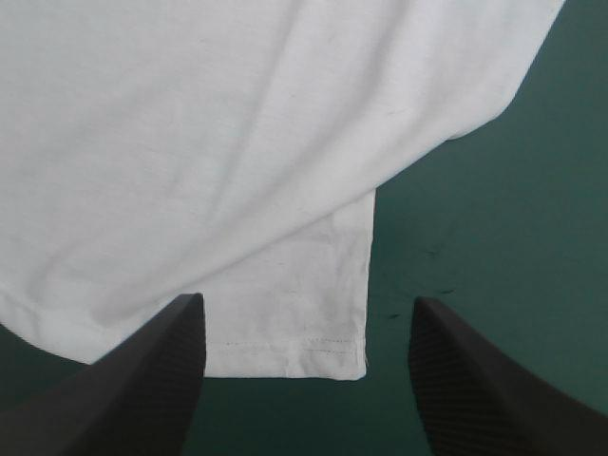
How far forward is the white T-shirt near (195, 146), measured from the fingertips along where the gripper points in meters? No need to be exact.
0.15 m
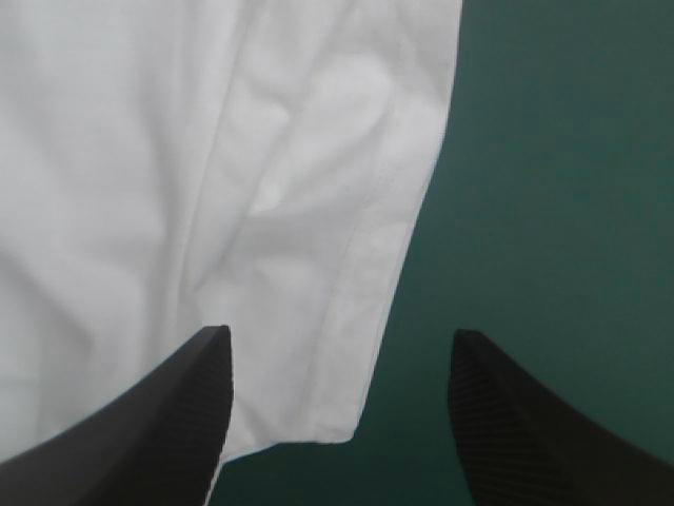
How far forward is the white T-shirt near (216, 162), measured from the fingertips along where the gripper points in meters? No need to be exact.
0.08 m
